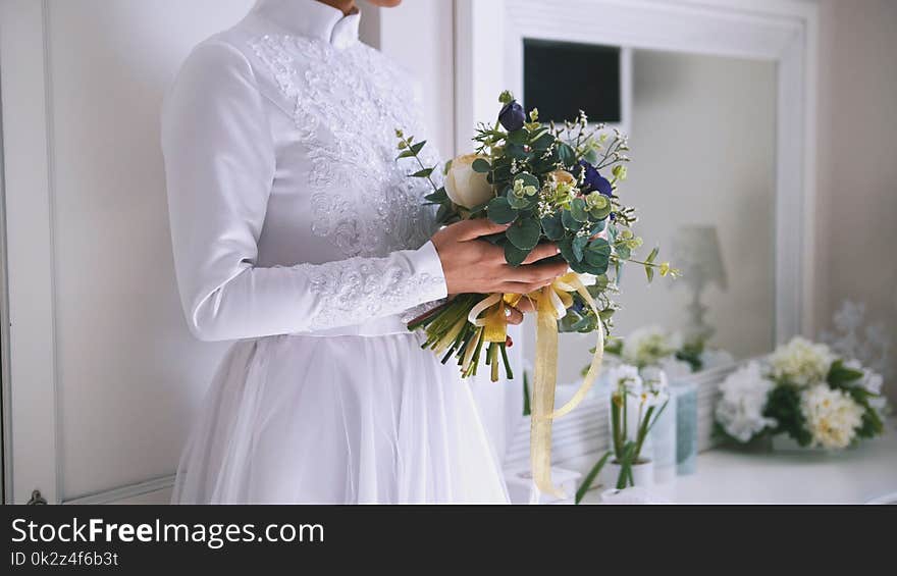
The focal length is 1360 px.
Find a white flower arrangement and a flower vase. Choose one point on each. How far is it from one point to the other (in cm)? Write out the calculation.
White flower arrangement: pixel (801, 399), depth ≈ 238.4 cm
Flower vase: pixel (637, 473), depth ≈ 217.2 cm
Difference across the image ≈ 33.3 cm
Depth difference = 238.4 − 217.2 = 21.2 cm
Straight-line distance = √(difference across the image² + depth difference²) = √(33.3² + 21.2²) = 39.5 cm
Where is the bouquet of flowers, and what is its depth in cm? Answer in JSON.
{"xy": [534, 214], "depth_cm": 148.6}
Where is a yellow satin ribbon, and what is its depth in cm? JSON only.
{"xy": [543, 362], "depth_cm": 160.3}
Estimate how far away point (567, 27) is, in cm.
219.9
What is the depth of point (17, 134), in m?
1.604
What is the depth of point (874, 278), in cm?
267.6
